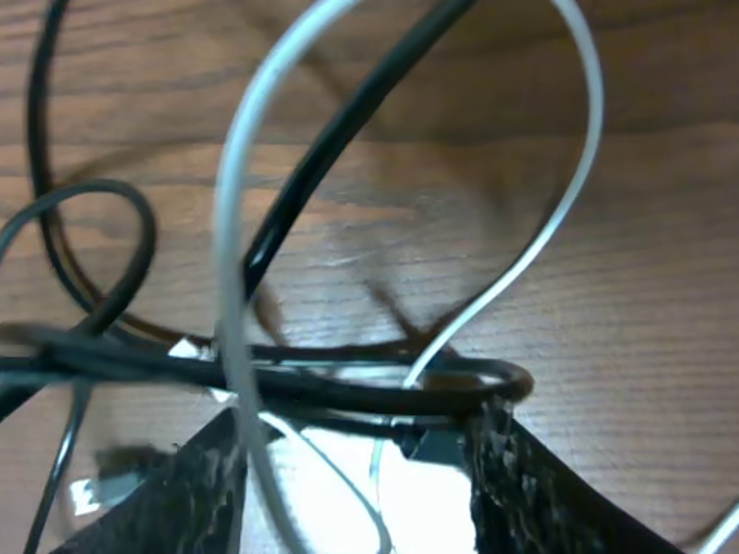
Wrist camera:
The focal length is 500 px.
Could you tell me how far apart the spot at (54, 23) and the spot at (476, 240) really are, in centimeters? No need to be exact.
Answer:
17 centimeters
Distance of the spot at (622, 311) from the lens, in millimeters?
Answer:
156 millimeters
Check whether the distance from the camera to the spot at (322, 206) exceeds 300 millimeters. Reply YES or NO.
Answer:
NO
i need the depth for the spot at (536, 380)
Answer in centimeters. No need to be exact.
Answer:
16 centimeters
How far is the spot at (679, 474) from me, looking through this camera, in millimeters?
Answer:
161 millimeters
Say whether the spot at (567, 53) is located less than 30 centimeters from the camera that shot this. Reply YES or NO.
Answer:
YES
